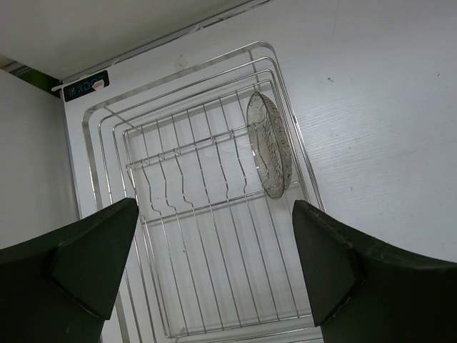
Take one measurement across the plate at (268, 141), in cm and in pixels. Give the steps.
Physical size ≈ 12.9 cm
Edge pixels: (258, 92), (281, 195)
Apparent size = sqrt((281 - 258)^2 + (195 - 92)^2) = 106 px
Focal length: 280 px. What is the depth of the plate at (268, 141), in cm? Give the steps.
Distance = focal length * physical size / apparent size = 280 * 12.9 / 106 = 34.1 cm
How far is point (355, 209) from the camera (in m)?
0.422
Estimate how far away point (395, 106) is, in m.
0.420
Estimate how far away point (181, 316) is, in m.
0.474
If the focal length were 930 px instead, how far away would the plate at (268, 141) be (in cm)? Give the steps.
Distance = focal length * physical size / apparent size = 930 * 12.9 / 106 = 113.2 cm
